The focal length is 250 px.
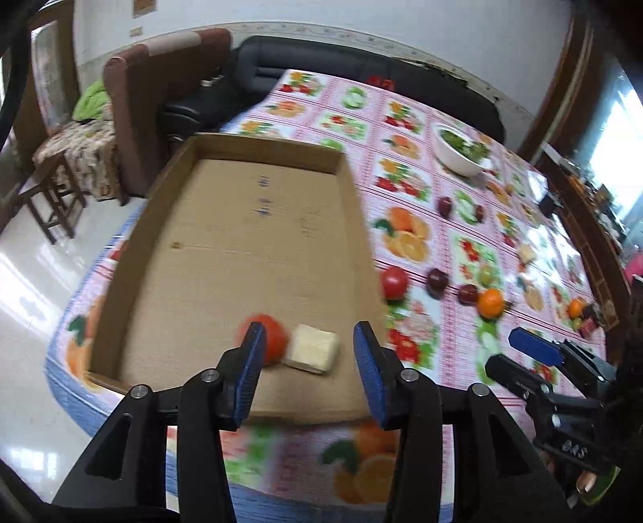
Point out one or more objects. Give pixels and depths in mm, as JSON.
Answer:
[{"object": "pale yellow fruit chunk", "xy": [312, 352], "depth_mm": 151}, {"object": "red tomato", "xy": [273, 340], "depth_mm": 151}, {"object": "cardboard tray", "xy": [161, 205], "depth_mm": 207}]

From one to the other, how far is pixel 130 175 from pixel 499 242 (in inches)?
61.97

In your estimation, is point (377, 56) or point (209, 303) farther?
point (377, 56)

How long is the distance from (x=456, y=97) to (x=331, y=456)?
65.36 inches

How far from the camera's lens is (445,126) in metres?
0.403

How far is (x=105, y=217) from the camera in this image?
109.6 cm

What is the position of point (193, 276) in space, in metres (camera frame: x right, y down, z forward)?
(-0.096, 0.009, 0.189)

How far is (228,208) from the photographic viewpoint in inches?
9.37

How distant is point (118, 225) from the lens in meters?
1.083

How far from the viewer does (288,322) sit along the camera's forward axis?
0.184 metres

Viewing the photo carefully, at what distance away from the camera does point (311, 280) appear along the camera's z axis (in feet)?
0.688

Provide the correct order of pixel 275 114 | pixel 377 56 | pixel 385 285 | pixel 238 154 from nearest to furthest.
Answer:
pixel 385 285 < pixel 238 154 < pixel 275 114 < pixel 377 56

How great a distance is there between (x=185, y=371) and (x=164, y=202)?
162 millimetres

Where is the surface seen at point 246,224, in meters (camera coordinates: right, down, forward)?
(-0.061, -0.039, 0.231)

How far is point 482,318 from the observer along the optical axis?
222 millimetres

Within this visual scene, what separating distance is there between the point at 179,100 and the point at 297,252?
1.258 m

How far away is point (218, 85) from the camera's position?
3.555 ft

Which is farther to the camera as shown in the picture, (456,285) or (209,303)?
(456,285)
